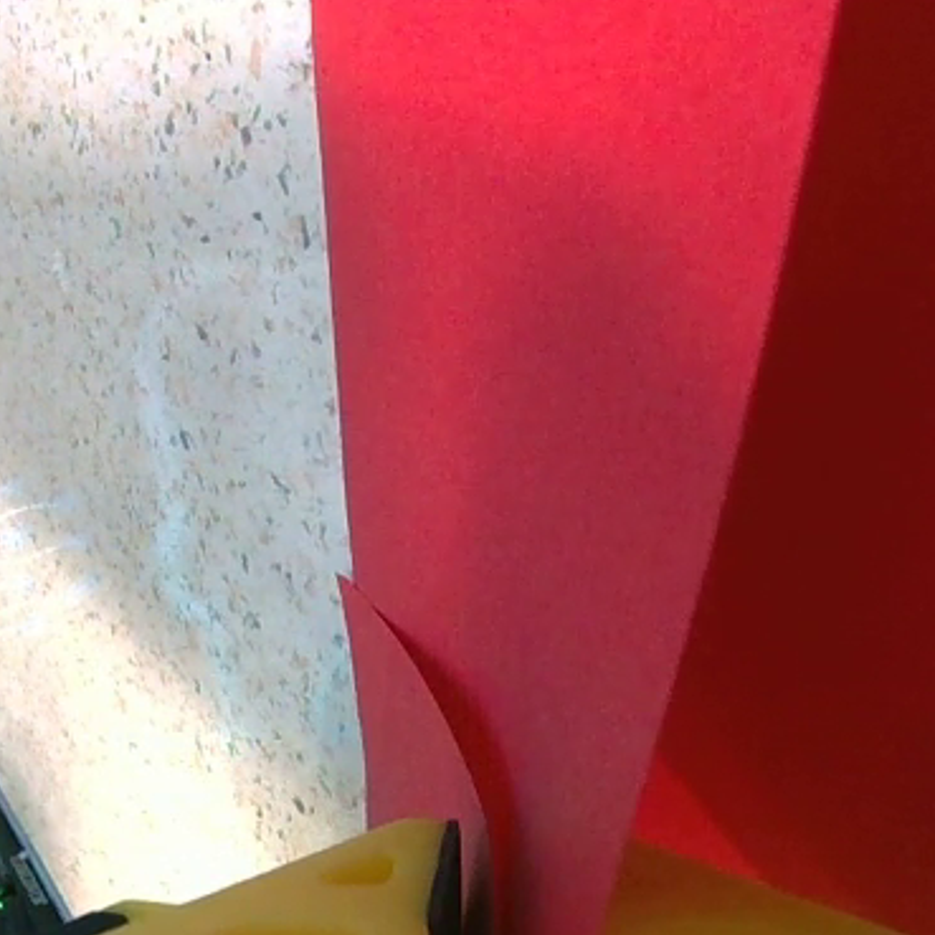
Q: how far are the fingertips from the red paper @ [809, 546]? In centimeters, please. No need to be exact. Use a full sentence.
The red paper @ [809, 546] sits 4 cm from the gripper's fingertips.

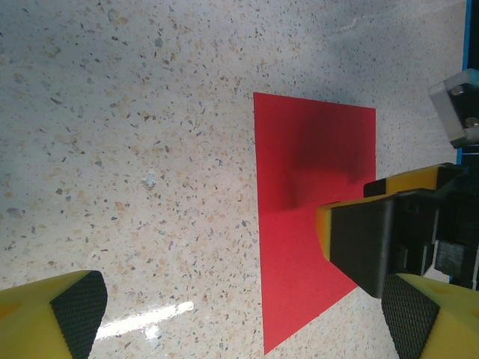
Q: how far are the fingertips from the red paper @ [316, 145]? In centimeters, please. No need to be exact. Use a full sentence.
The red paper @ [316, 145] sits 18 cm from the gripper's fingertips.

